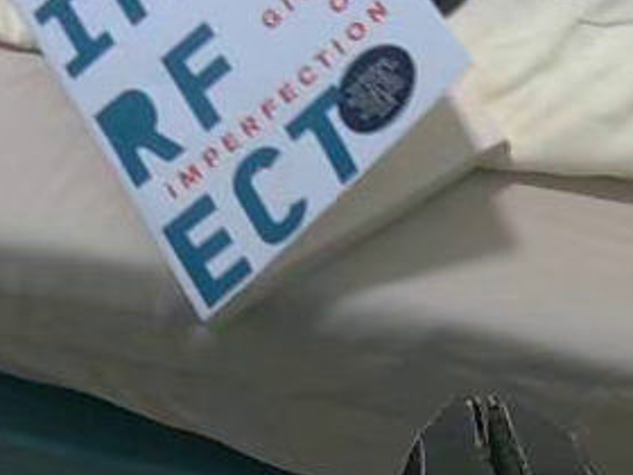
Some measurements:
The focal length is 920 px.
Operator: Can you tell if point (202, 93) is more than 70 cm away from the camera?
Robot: no
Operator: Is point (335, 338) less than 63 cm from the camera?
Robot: yes
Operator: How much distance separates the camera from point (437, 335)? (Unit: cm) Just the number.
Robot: 36.3
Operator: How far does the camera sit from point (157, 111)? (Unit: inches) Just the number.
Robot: 14.8
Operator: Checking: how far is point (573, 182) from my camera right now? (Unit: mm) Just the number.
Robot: 373
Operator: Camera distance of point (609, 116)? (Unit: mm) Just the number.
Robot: 359
